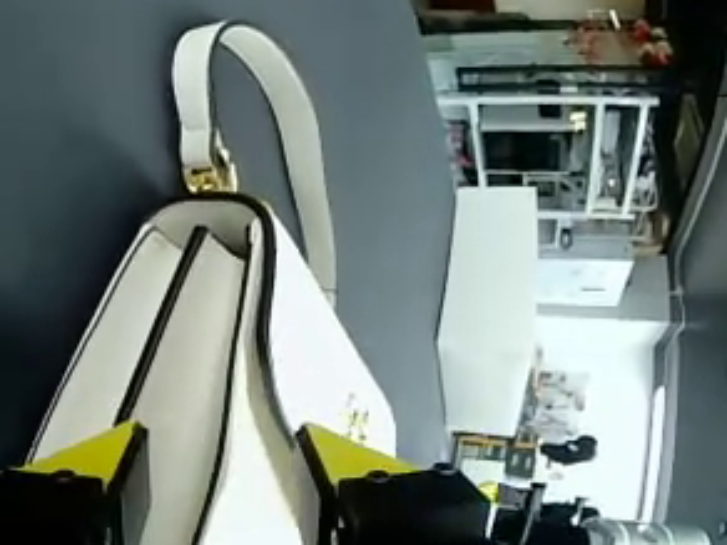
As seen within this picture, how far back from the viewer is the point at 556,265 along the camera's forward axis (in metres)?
4.639

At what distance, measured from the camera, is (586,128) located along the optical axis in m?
3.294

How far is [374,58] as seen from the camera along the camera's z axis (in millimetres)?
436

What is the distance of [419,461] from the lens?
754 millimetres

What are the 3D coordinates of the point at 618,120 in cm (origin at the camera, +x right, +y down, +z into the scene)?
(179.9, -96.3, 319.9)

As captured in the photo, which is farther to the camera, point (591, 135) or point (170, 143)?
point (591, 135)

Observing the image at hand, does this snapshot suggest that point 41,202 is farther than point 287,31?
No

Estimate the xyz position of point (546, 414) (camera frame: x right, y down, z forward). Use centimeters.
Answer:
(189.5, 139.1, 495.7)

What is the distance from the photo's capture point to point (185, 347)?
0.409 ft

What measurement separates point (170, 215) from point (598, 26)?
3.621 meters

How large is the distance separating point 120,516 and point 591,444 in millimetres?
4808

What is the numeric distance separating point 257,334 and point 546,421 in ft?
17.559

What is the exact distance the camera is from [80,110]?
137 mm

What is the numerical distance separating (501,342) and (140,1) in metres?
0.696

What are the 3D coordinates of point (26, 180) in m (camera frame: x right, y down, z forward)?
(-0.090, -0.025, 0.120)

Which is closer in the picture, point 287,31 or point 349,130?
point 287,31

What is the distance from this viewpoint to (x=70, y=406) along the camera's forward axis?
125mm

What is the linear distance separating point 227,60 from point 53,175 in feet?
0.363

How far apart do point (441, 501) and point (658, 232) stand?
15.844ft

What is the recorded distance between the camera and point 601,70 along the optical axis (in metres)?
2.876

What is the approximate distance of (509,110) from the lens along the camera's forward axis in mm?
3299

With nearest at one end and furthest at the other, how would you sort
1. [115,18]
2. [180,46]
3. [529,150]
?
[115,18] → [180,46] → [529,150]

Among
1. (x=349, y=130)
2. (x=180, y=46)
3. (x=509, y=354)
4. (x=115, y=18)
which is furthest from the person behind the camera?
(x=509, y=354)
